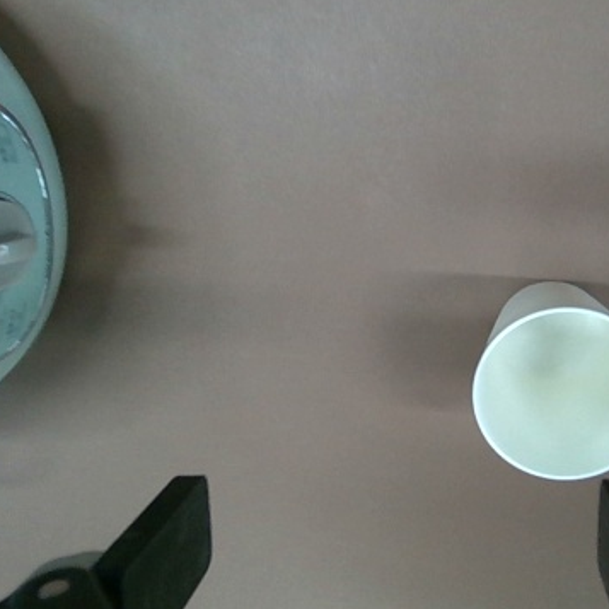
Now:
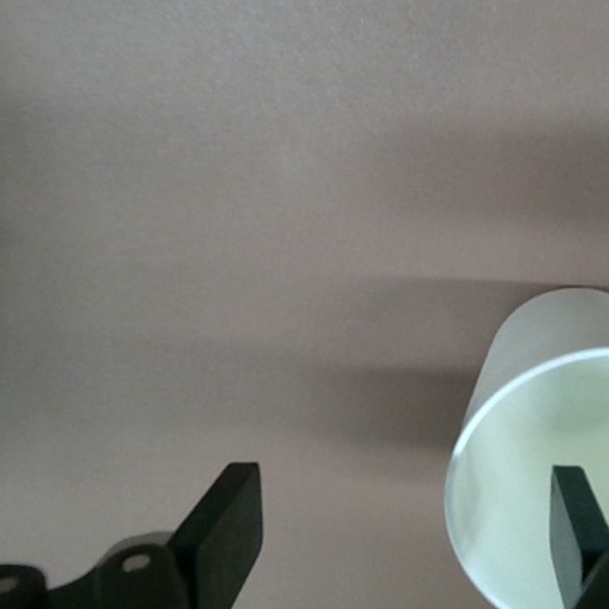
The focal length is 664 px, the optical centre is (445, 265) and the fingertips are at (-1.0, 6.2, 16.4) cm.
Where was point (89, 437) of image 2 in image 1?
[228, 377]
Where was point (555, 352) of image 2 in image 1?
[532, 311]
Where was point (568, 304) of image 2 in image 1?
[547, 289]
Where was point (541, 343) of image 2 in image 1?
[525, 308]
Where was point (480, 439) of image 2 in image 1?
[489, 368]
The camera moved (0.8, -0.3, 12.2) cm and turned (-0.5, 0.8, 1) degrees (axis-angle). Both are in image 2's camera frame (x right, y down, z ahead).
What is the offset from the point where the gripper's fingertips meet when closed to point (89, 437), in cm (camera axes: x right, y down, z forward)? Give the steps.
Match in image 1: (228, 377)
Lens distortion: small
Corrected for the turn = (228, 377) rotated by (0.5, -0.8, -1) degrees = (220, 375)
Parallax in x = 220 - 89 = 131 px
Pixels from centre = 220 - 445 = -225 px
Depth = (focal length * move right - pixels from centre * move ahead) / parallax = (664 * 0.8 - (-225) * 12.2) / 131 = (531.2 - (-2745)) / 131 = 3276.2 / 131 = 25.0 cm
Right of the camera ~ -13.6 cm
Down from the camera ~ 6.6 cm
From the fingertips = (right, down, depth) - fingertips = (-13.6, 6.6, 25.0) - (-1.0, 6.2, 16.4) = (-12.6, 0.4, 8.6) cm
If I closed now, would that point be between the fingertips? no
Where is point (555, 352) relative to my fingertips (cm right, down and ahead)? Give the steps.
Match in image 1: (532, 311)
Lens distortion: small
Corrected for the turn = (532, 311) rotated by (0.5, -0.8, -1) degrees = (523, 304)
Parallax in y = 304 - 352 = -48 px
Pixels from centre = 304 - 265 = 39 px
Depth = (focal length * move down - pixels from centre * move ahead) / parallax = (664 * (-0.3) - 39 * 12.2) / (-48) = (-199.2 - 475.8) / (-48) = -675 / (-48) = 14.1 cm
Right of the camera = (x - centre x) * depth / focal length = (555 - 445) * 14.1 / 664 = 2.3 cm
Down from the camera = (y - centre y) * depth / focal length = (352 - 265) * 14.1 / 664 = 1.8 cm
From the fingertips = (right, down, depth) - fingertips = (2.3, 1.8, 14.1) - (-1.0, 6.2, 16.4) = (3.3, -4.4, -2.3) cm
If I closed now, would that point be between the fingertips? no
